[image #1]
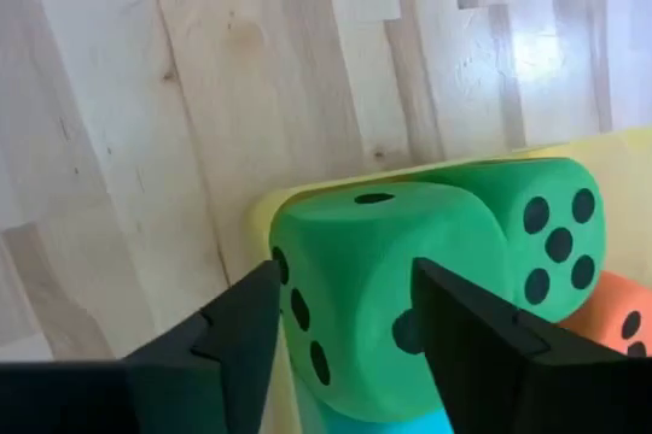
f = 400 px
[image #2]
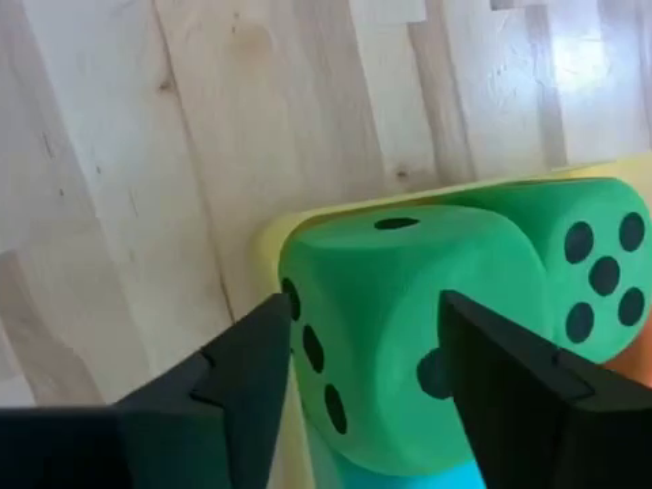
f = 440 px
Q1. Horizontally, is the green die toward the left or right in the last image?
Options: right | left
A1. right

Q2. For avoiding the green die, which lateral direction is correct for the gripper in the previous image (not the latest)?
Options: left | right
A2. left

